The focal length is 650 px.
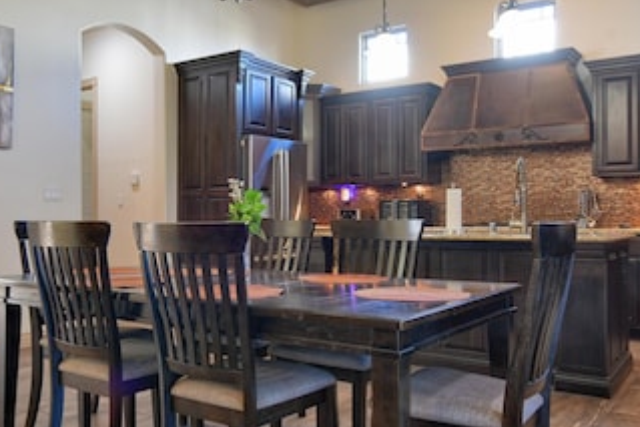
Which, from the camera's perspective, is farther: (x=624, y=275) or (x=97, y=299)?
(x=624, y=275)

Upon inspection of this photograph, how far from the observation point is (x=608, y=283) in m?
3.56

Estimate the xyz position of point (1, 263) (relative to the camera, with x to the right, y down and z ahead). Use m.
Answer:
(-2.22, 0.35, 4.30)

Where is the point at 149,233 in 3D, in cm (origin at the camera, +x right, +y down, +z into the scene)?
(-53, 6, 195)

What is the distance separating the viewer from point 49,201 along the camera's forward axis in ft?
15.3

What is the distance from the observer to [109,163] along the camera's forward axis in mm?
6300

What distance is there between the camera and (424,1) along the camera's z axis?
6736mm

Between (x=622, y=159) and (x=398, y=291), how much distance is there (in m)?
3.87

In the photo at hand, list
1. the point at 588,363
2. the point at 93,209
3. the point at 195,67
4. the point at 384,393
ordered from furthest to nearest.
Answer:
1. the point at 93,209
2. the point at 195,67
3. the point at 588,363
4. the point at 384,393

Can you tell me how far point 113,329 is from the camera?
2139 millimetres

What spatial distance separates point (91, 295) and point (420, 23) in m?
5.39

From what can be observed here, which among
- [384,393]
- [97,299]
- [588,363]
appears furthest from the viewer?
[588,363]

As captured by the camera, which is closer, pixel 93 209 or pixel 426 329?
pixel 426 329

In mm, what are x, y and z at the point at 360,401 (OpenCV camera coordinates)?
(145, 719, 2487)

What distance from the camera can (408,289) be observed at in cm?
237

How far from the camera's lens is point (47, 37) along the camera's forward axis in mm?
4628

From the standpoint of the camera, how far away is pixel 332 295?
2.21 metres

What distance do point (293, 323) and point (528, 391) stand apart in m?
0.69

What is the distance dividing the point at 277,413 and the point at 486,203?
4.77 metres

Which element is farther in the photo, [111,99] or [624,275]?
[111,99]

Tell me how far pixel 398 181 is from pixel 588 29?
2145 millimetres

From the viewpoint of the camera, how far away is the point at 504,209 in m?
6.27

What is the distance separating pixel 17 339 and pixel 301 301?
4.66 ft
